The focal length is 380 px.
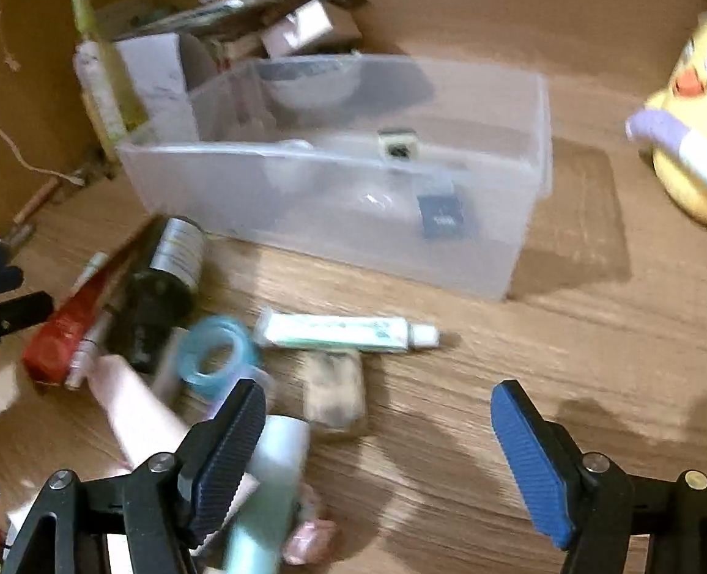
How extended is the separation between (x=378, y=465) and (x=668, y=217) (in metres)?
0.27

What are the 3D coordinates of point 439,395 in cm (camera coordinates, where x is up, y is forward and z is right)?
(-4.7, 15.6, 3.7)

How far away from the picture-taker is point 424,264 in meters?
0.19

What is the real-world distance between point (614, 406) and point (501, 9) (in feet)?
1.11

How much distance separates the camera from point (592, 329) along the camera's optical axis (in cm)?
16.4

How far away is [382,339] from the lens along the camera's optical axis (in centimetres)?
16.4

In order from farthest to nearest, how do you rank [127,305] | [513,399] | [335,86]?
[335,86] > [127,305] > [513,399]

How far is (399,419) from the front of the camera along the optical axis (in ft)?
0.50

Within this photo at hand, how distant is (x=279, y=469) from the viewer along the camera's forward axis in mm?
123

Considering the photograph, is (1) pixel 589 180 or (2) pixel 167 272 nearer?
(2) pixel 167 272

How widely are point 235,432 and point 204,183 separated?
16.4 centimetres

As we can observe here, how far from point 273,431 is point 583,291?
0.561ft

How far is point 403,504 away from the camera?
12.7cm

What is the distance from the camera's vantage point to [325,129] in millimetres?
326

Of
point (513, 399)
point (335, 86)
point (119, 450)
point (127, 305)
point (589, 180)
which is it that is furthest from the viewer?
point (335, 86)

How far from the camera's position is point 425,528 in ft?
0.39

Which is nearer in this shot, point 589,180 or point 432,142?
point 589,180

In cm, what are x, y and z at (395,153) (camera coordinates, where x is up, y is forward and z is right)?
(8.9, 24.0, 2.7)

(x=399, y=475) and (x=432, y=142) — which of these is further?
(x=432, y=142)

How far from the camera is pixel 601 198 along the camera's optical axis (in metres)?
0.23

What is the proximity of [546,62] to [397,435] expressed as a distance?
0.35 m

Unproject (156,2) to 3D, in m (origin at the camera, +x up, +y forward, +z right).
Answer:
(0.400, 0.365, -0.285)

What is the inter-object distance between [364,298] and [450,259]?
0.163ft
